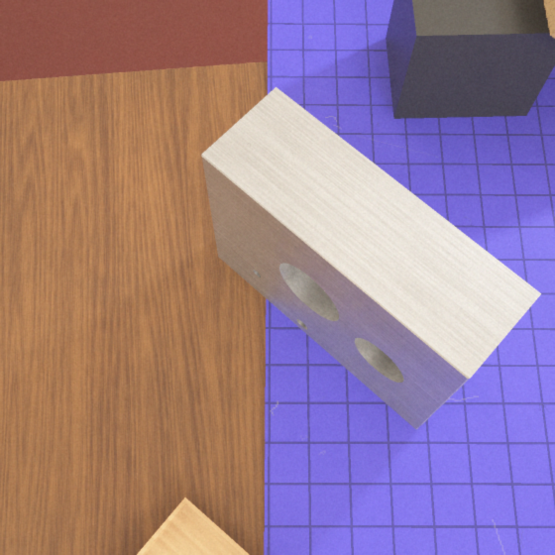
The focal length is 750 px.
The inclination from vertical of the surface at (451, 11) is 90 degrees.
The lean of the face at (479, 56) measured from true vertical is 0 degrees.
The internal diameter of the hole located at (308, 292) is 3.4 centimetres.
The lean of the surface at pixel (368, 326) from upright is 0 degrees.
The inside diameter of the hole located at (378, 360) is 2.7 centimetres.
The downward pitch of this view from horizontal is 69 degrees.
